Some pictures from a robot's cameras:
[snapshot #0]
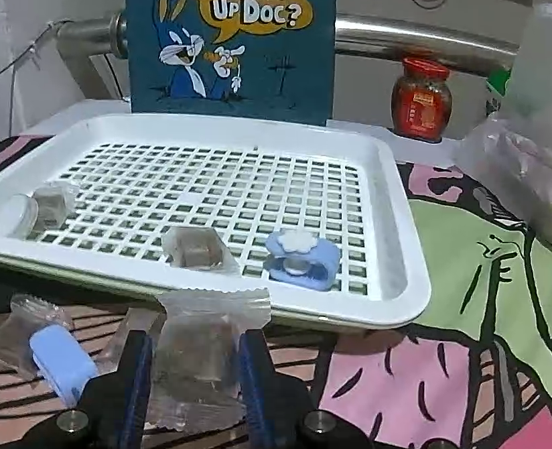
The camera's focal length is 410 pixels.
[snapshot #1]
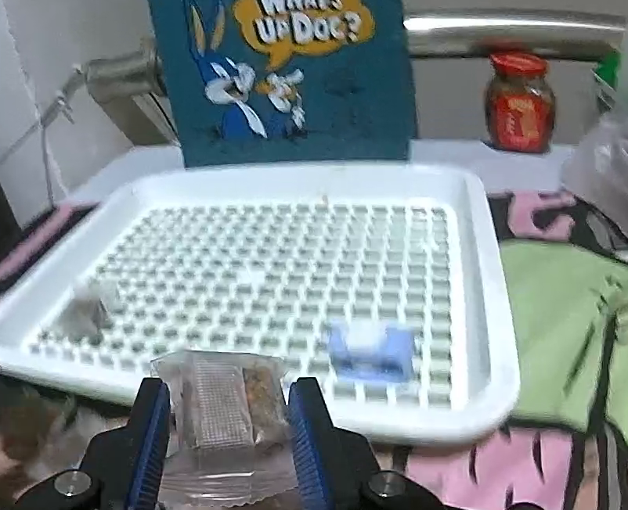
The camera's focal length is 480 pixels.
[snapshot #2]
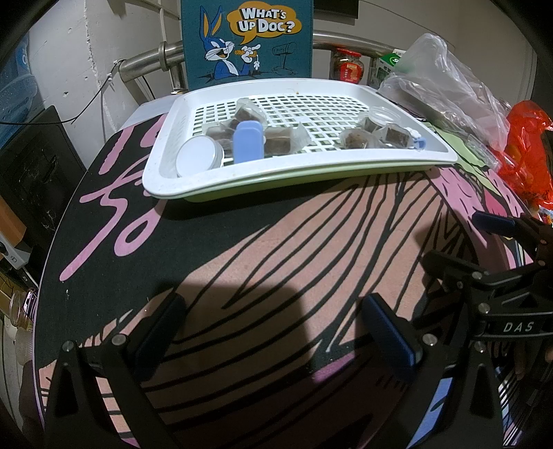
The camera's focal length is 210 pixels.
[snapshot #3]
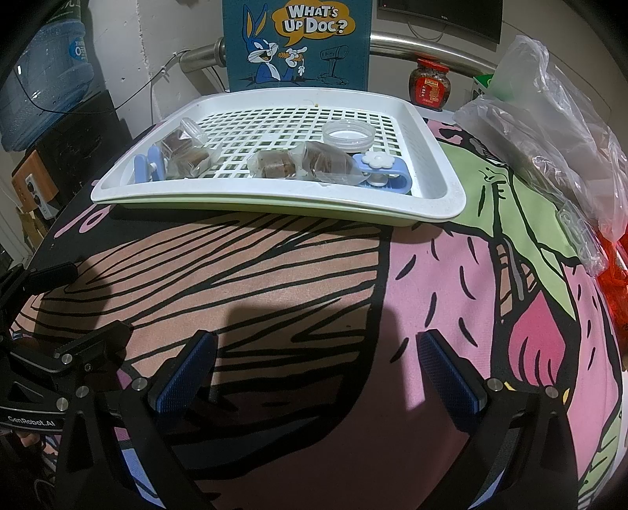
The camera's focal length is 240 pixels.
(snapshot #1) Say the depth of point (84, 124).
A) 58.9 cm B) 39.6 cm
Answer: A) 58.9 cm
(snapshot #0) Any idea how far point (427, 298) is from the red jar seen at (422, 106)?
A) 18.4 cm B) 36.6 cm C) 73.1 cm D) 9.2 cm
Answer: B) 36.6 cm
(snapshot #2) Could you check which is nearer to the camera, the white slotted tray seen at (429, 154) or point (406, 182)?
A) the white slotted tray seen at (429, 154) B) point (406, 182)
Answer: A) the white slotted tray seen at (429, 154)
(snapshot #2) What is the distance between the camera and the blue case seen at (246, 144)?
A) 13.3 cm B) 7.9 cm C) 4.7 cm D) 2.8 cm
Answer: A) 13.3 cm
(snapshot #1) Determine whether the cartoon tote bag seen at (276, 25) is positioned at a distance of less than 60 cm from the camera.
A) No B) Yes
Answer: B) Yes
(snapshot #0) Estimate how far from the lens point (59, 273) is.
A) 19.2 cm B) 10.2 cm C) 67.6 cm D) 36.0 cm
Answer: A) 19.2 cm
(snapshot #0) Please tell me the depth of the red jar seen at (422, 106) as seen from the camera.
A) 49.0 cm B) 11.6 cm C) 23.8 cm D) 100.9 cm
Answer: A) 49.0 cm
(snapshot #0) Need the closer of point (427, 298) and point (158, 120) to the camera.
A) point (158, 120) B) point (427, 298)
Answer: B) point (427, 298)
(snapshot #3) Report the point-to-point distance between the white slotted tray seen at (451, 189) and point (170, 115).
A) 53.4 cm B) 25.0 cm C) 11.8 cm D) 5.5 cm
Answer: A) 53.4 cm
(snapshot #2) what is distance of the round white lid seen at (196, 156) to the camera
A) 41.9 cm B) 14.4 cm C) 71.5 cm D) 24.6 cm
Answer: B) 14.4 cm
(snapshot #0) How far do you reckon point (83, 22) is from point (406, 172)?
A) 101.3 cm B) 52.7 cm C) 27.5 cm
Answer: B) 52.7 cm
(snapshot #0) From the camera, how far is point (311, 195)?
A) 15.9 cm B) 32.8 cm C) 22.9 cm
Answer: B) 32.8 cm
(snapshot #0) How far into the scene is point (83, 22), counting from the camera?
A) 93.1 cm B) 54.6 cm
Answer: B) 54.6 cm
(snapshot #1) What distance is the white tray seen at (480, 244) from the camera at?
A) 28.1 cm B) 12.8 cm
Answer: A) 28.1 cm
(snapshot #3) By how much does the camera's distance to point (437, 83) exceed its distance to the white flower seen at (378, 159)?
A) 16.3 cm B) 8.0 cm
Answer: A) 16.3 cm
